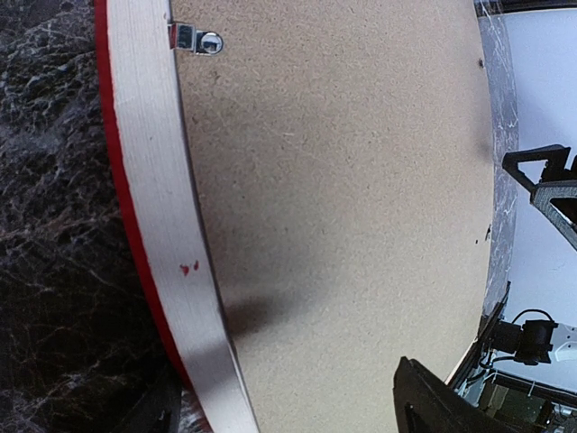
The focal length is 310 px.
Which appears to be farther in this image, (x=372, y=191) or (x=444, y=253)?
(x=444, y=253)

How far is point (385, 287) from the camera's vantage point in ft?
0.519

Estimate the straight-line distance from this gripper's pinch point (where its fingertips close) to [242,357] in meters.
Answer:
0.020

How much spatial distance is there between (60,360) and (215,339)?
5.1 centimetres

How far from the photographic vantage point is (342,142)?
123 millimetres

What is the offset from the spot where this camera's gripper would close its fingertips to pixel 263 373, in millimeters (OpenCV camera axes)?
(-9, 6, 18)

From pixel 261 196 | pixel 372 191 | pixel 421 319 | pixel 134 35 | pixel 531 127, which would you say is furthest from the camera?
pixel 531 127

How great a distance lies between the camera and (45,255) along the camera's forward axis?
67mm

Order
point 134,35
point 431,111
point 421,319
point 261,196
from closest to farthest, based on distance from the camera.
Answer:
1. point 134,35
2. point 261,196
3. point 431,111
4. point 421,319

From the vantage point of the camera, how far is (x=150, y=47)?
71mm

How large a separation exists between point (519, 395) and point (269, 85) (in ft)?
3.434

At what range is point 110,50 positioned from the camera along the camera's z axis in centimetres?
6.7

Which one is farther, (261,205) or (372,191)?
(372,191)

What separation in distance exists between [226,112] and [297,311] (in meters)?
0.078

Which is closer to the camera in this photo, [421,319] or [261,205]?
[261,205]

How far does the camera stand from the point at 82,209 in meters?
0.073

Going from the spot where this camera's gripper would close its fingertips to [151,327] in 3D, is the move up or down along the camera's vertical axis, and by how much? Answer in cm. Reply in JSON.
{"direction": "up", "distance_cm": 1.9}

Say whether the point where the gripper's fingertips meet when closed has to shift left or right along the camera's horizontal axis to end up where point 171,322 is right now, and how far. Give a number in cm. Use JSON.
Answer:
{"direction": "left", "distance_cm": 3.5}

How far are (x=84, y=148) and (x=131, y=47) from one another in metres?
0.030

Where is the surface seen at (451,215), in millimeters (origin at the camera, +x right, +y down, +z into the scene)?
(135, -2, 219)

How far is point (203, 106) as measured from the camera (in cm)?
8.4

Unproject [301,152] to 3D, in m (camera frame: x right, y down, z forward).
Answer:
(0.008, -0.023, 0.110)

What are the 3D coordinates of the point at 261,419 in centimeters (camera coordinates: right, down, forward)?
(-0.8, 8.7, 11.4)

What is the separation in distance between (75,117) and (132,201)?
2.9cm

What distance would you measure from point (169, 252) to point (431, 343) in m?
0.233

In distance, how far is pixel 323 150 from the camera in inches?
4.59

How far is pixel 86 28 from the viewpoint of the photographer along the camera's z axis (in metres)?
0.065
